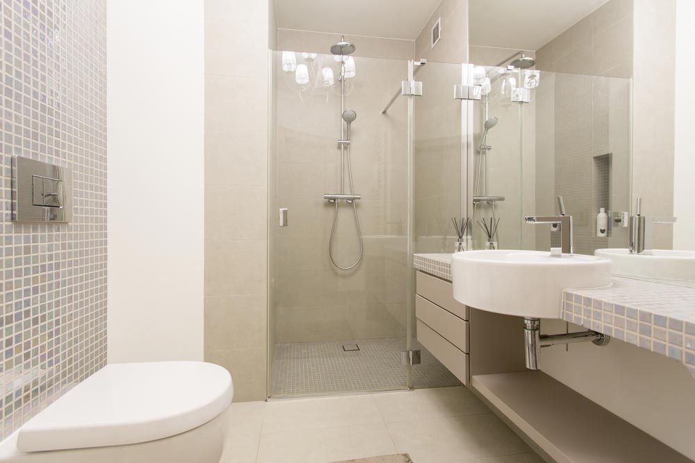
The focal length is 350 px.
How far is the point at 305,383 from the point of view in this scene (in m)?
1.97

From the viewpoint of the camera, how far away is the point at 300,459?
4.64 ft

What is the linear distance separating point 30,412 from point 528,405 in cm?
164

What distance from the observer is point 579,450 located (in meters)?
1.02

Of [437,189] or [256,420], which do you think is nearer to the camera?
[256,420]

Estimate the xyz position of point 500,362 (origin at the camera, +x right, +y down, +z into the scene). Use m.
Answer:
(0.69, 0.59, 1.55)

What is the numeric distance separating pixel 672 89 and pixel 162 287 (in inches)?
85.2

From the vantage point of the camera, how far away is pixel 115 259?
167 centimetres

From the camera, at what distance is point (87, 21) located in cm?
145

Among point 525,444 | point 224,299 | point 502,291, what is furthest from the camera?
point 224,299

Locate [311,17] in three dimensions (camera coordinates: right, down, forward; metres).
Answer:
(-0.27, -1.61, 2.59)

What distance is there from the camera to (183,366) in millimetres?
1234

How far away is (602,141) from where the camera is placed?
1349mm

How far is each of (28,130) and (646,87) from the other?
6.49 feet

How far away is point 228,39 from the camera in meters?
1.81

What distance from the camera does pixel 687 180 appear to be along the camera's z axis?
101 cm

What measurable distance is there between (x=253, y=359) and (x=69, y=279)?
94cm

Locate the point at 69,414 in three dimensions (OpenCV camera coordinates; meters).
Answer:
(-0.75, 0.49, 0.93)

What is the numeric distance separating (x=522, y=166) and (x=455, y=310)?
31.5 inches

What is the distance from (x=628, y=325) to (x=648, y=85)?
0.88m

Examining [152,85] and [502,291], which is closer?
[502,291]

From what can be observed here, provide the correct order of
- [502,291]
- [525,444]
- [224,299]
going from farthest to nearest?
[224,299], [525,444], [502,291]

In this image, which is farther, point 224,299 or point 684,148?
point 224,299
